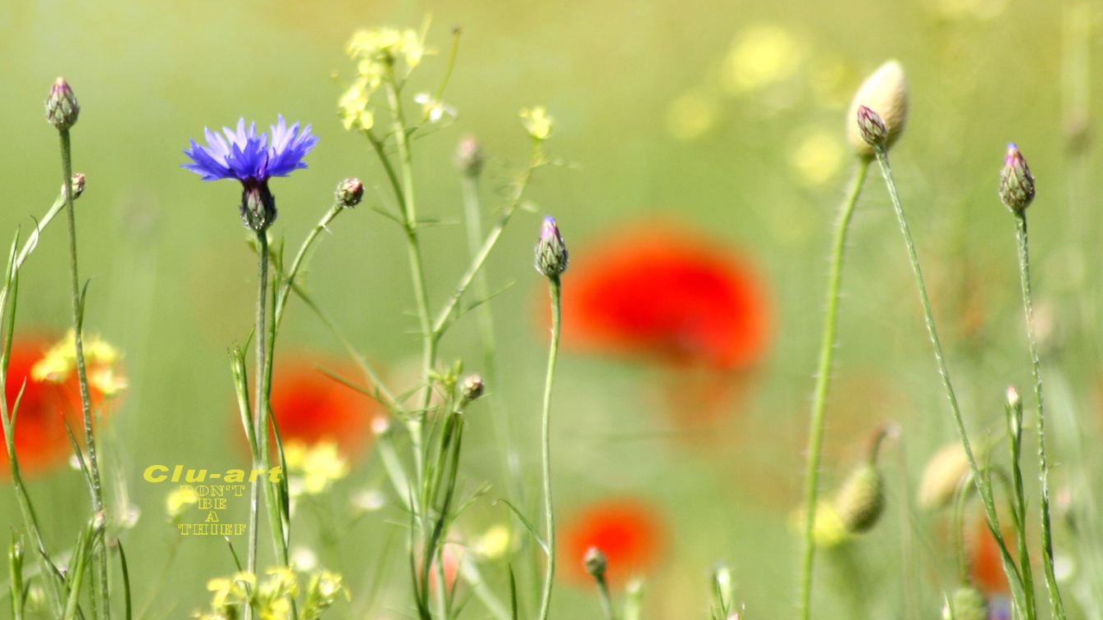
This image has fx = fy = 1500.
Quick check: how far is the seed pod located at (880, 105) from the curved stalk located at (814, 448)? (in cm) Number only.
8.4
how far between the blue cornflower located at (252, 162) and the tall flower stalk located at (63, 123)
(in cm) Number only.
4.2
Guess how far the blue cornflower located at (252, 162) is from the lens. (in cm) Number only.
33.1
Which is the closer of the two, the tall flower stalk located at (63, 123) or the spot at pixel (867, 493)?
tall flower stalk located at (63, 123)
